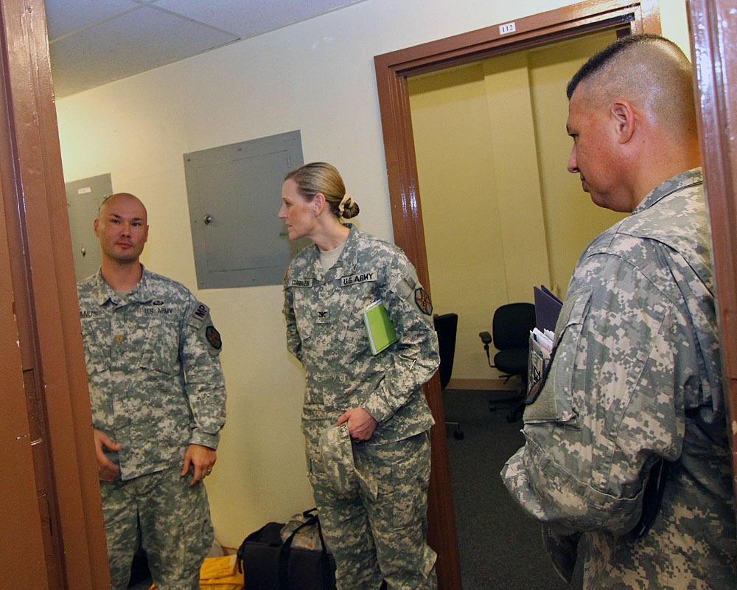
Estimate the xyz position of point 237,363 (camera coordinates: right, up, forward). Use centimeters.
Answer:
(-63, -33, 269)

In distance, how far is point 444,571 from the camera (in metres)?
2.22

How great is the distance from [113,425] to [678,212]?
1756 millimetres

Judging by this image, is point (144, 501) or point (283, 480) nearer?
point (144, 501)

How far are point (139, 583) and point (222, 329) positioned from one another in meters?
1.23

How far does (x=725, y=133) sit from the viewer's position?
467mm

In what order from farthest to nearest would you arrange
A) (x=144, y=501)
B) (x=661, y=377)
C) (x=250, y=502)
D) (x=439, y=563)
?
(x=250, y=502), (x=439, y=563), (x=144, y=501), (x=661, y=377)

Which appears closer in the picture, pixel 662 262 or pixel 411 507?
pixel 662 262

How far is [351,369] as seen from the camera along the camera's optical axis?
188 centimetres

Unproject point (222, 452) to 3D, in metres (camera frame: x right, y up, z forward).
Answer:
(-0.73, -0.79, 2.77)

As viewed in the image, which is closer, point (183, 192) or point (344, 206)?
point (344, 206)

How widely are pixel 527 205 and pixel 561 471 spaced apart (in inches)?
156

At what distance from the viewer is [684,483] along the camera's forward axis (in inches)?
33.0

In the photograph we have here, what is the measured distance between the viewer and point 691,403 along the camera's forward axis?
0.78 metres

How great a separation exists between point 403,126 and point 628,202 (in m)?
1.36

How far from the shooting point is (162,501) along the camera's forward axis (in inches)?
74.1

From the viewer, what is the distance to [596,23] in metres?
1.87

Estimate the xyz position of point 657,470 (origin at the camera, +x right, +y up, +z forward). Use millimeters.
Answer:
(431, -263, 828)

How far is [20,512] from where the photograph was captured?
553 mm

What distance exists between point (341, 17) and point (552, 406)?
1.95 m

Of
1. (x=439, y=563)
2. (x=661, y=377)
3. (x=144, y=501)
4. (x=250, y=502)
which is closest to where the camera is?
(x=661, y=377)

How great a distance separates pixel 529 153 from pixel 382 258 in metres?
2.98

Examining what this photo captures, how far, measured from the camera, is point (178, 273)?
9.18 feet
